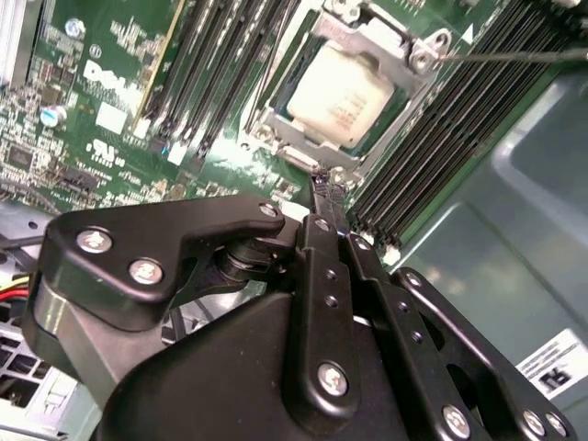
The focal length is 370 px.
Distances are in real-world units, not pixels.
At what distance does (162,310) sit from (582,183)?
0.570 feet

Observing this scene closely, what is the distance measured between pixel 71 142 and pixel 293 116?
0.390 ft

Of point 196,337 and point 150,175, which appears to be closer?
point 196,337

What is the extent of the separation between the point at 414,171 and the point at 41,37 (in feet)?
0.65

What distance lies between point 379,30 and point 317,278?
129 mm

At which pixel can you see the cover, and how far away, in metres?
[285,138], 0.188 metres

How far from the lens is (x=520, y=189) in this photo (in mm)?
177

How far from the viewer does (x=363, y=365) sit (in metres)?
0.08

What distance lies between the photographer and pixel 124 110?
18.4cm

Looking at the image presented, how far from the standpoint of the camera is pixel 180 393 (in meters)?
0.06

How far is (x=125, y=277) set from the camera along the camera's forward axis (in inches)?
2.65

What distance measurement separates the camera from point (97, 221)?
7.6cm

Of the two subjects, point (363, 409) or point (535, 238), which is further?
point (535, 238)

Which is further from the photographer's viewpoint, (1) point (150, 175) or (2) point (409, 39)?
(1) point (150, 175)

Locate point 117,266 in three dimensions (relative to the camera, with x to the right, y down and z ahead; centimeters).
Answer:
(-3.3, 0.9, 6.8)

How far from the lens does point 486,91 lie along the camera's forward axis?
184 millimetres

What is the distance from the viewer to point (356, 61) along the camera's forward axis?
0.17 meters

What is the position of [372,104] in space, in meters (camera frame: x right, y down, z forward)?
(0.039, -0.056, 0.179)
